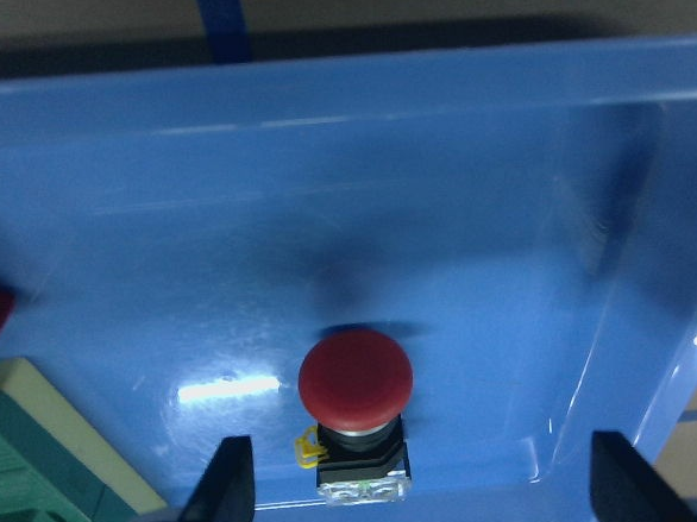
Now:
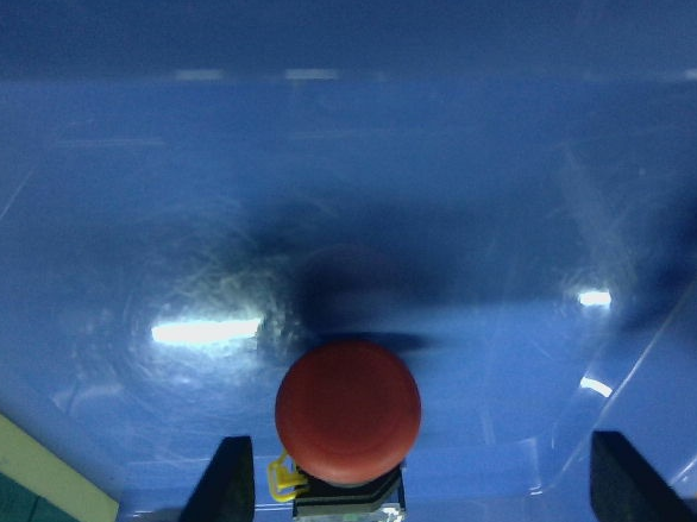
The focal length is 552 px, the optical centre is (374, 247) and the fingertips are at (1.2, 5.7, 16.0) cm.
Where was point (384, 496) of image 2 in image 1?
[391, 462]
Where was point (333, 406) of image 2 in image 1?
[342, 375]
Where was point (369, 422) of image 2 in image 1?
[370, 385]
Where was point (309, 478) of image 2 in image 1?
[328, 445]
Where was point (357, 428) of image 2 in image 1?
[361, 390]
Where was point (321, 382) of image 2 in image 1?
[332, 358]
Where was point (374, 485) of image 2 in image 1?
[381, 450]
